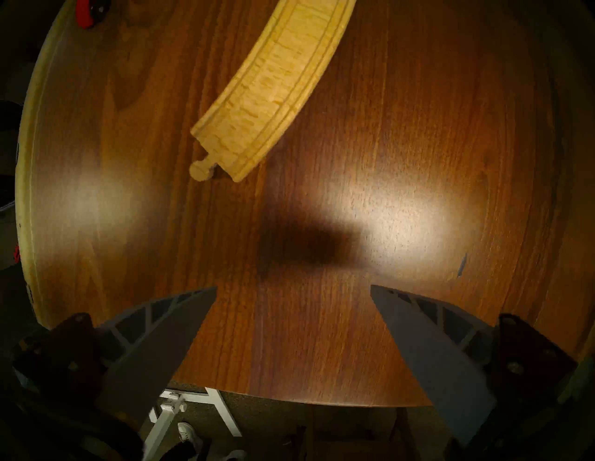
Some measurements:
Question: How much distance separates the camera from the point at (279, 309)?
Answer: Approximately 15.8 cm

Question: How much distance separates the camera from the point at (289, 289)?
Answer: Approximately 15.4 cm

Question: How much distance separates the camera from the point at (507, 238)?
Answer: Approximately 13.8 cm

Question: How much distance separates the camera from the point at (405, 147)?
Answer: Approximately 13.2 cm

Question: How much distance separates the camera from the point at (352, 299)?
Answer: Approximately 15.3 cm

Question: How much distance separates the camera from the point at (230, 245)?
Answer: Approximately 15.1 cm

